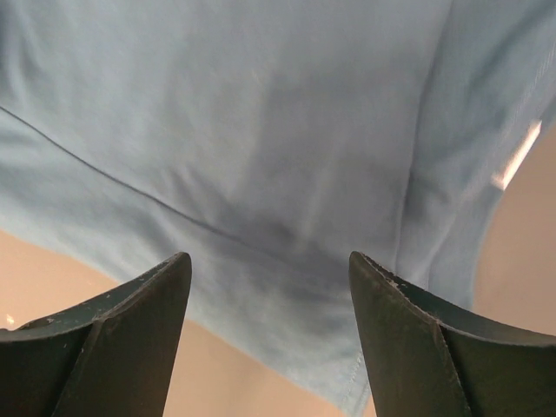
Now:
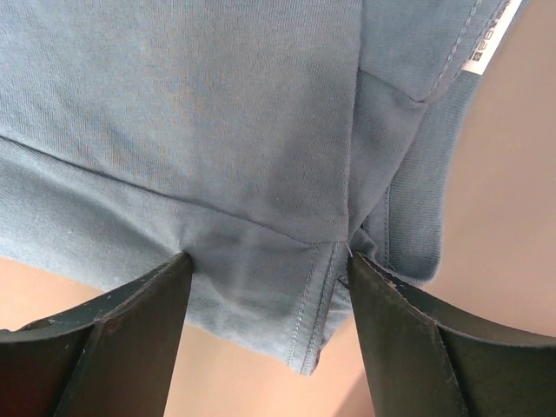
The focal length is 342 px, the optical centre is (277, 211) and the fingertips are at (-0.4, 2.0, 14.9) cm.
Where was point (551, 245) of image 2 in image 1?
out of view
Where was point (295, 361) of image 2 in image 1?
[350, 400]
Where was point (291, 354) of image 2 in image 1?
[347, 393]
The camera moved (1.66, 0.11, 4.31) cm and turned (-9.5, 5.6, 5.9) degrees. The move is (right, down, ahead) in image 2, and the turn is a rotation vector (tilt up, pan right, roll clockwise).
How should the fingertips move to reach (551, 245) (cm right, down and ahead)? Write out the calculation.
Same point in image 1: out of view, so can't triangulate
Estimated depth ≈ 14.5 cm
Right of the camera ≈ 11.8 cm
Down from the camera ≈ 1.5 cm
From the fingertips = (right, down, depth) - fingertips = (11.8, 1.5, 14.5) - (-0.4, 2.0, 14.9) = (12.2, -0.5, -0.4) cm
Between the fingers? no
